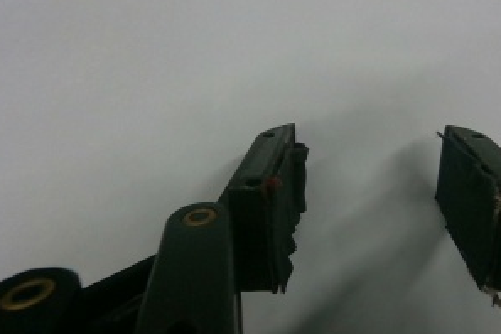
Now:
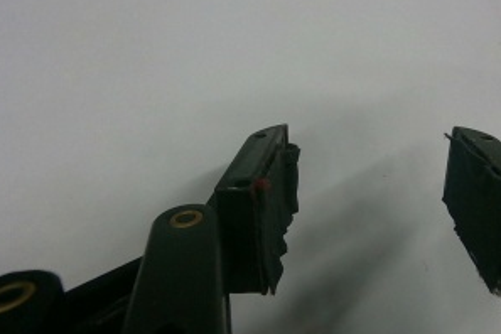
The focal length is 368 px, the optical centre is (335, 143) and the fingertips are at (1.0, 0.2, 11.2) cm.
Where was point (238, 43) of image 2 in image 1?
[262, 24]
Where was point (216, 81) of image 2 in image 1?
[239, 66]
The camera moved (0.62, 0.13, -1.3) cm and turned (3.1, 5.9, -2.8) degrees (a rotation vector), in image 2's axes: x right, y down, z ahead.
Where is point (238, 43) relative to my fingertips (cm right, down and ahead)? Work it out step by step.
Match in image 1: (262, 24)
Lens distortion: small
With the camera's turn undone = (262, 24) rotated by (-3.1, -5.9, 2.8) degrees = (229, 39)
Disparity in x = 229 - 238 = -9 px, too small to triangulate
Estimated depth ≈ 15.3 cm
Right of the camera = (x - centre x) * depth / focal length = (238 - 335) * 15.3 / 368 = -4.0 cm
Down from the camera = (y - centre y) * depth / focal length = (43 - 143) * 15.3 / 368 = -4.2 cm
From the fingertips = (right, down, depth) - fingertips = (-4.0, -4.2, 15.3) - (1.0, 0.2, 11.2) = (-5.0, -4.4, 4.1) cm
Between the fingers? no
